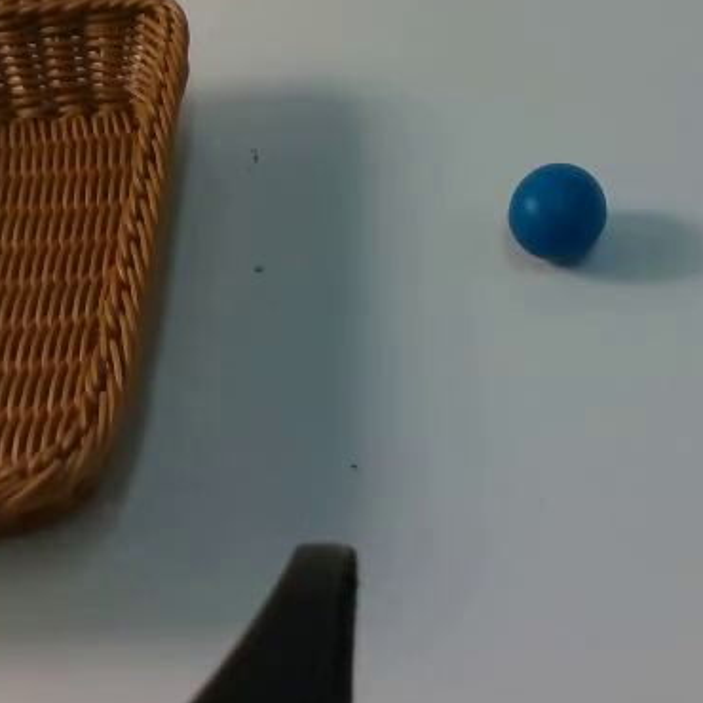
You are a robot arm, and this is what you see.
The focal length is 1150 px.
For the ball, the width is 4 centimetres.
